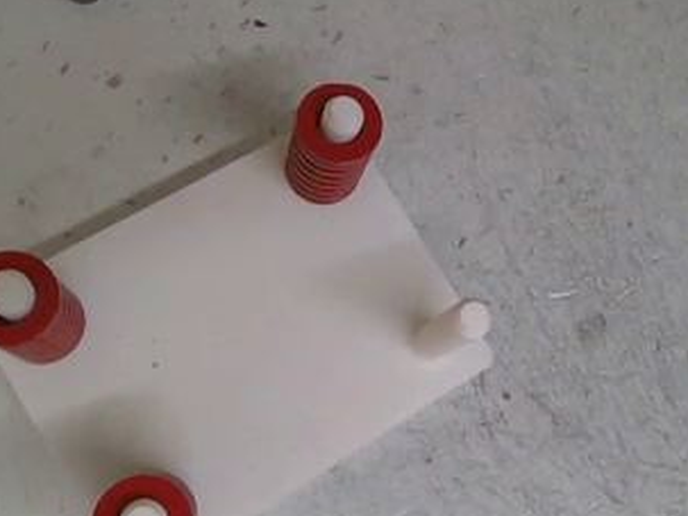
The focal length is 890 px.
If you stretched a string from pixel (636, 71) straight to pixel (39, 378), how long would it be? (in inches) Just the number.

11.2

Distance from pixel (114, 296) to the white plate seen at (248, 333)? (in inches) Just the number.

2.0

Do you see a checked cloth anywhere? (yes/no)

No

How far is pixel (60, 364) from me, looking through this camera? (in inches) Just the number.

12.7

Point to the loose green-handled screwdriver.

Loose green-handled screwdriver not visible

